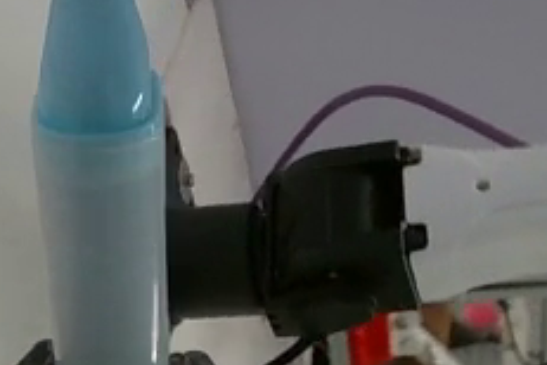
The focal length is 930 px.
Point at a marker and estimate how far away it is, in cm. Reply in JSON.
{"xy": [100, 138], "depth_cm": 9.6}
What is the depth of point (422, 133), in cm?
76.7
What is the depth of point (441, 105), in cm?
71.8
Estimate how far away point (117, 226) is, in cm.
10.1
